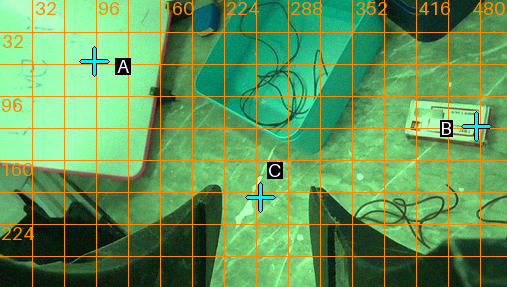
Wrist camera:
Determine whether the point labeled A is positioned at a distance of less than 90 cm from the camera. Yes.
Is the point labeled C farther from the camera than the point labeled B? Yes.
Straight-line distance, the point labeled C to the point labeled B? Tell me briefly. Looks like 24.6 cm.
